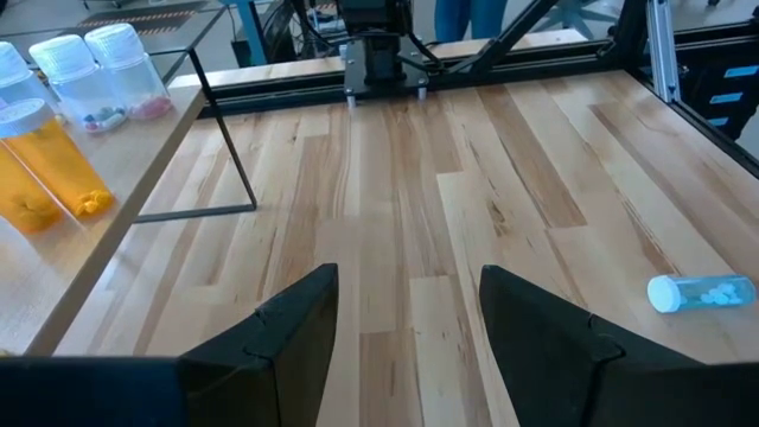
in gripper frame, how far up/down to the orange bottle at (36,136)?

up by 2.9 centimetres

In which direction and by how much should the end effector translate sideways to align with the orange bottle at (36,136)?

left by 17.8 centimetres

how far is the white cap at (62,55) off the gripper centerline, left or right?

left by 22.6 centimetres

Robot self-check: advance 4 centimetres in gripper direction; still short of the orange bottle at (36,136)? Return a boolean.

true

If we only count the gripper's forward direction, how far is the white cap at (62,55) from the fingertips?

18.0 centimetres

